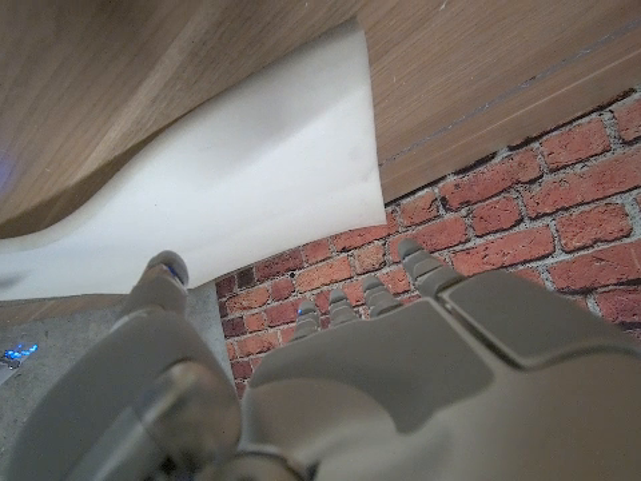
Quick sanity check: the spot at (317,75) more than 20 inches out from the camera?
No.

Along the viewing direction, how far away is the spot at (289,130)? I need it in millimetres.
267 millimetres.

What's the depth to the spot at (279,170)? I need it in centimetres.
33.6 centimetres.

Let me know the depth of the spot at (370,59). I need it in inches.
9.6 inches.

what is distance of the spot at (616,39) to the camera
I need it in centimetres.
35.5 centimetres.

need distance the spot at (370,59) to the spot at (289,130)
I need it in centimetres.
8.3 centimetres.

